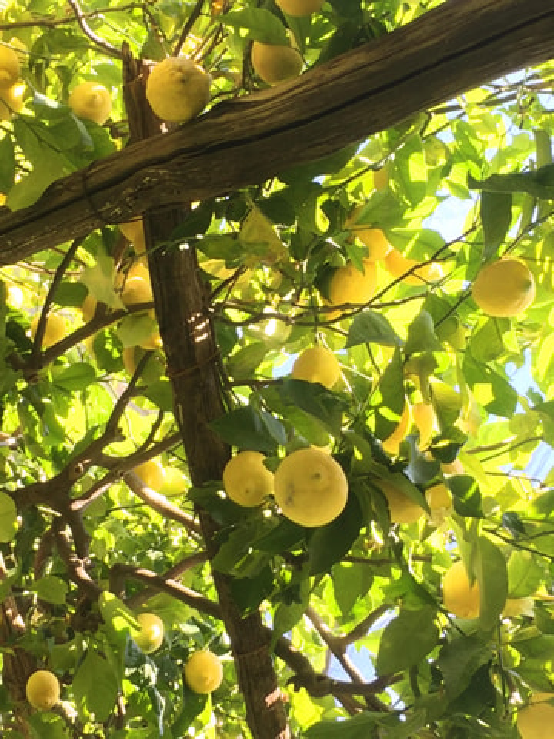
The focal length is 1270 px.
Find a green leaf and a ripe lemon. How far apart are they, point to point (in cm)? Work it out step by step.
Green leaf: at (490, 582), depth ≈ 120.8 cm
Ripe lemon: at (311, 487), depth ≈ 117.8 cm
Gap across the image ≈ 19.5 cm
Depth gap = 120.8 − 117.8 = 3.0 cm
Total distance = √(gap across the image² + depth gap²) = √(19.5² + 3.0²) = 19.7 cm
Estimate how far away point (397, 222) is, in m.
1.389
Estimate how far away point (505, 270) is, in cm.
129.2
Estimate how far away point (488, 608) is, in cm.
121.4
